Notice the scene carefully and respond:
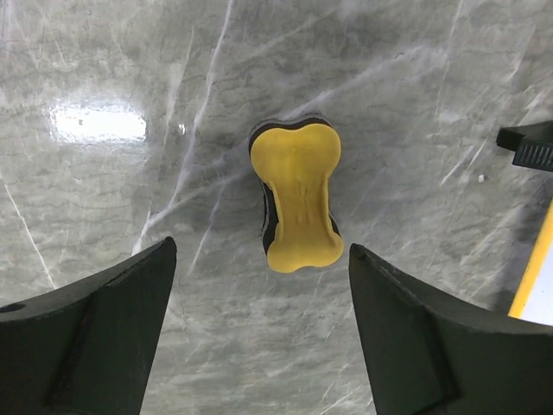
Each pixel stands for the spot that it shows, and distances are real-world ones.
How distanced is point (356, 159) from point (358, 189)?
0.055ft

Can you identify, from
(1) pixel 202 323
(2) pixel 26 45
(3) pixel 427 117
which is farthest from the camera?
(1) pixel 202 323

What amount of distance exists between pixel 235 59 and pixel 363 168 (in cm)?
7.8

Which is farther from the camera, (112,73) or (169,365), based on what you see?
(169,365)

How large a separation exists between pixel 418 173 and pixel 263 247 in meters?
0.089

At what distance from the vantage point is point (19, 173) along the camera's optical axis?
0.146 meters

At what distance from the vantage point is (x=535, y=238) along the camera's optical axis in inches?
8.06

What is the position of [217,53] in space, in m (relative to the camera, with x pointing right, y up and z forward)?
(-0.023, 0.062, 0.132)

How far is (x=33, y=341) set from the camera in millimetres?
63

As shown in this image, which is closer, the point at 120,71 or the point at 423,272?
the point at 120,71

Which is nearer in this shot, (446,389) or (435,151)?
(446,389)

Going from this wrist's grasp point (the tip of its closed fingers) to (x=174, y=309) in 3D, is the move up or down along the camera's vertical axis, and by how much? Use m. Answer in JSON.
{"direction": "down", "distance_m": 0.041}

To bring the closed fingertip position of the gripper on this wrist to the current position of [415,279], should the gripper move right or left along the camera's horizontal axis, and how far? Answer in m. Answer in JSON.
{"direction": "right", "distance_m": 0.047}

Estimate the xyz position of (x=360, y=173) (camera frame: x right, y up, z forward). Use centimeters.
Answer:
(4.2, 1.8, 16.7)

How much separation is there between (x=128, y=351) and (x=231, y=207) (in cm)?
8.2

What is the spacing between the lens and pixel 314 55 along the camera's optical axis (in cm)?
13.7

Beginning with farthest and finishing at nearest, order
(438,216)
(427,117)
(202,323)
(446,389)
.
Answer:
(202,323) → (438,216) → (427,117) → (446,389)

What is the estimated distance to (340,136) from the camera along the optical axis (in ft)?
0.511

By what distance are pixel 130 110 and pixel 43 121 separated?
0.036 meters

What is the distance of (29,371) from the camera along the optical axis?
0.062 metres

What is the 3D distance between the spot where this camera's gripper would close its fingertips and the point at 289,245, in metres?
0.016

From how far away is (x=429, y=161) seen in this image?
168 mm

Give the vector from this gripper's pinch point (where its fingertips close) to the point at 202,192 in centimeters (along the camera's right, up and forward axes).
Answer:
(-2.9, 2.6, 1.2)

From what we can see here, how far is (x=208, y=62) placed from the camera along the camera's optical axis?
133mm

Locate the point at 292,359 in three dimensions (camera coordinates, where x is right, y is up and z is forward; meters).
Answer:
(0.012, -0.104, 0.235)

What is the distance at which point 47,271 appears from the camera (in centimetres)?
17.4

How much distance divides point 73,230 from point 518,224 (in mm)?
244
